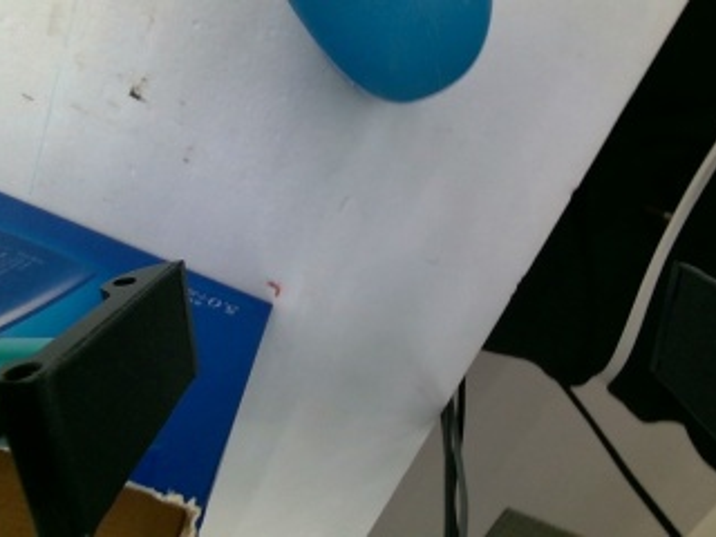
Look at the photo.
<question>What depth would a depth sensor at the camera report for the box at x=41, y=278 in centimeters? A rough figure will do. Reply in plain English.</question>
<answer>23 cm.</answer>
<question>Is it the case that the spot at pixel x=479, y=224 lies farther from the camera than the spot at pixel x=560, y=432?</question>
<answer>nope</answer>
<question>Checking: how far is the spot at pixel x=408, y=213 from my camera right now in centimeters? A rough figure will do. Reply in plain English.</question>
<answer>Roughly 30 cm from the viewpoint.</answer>
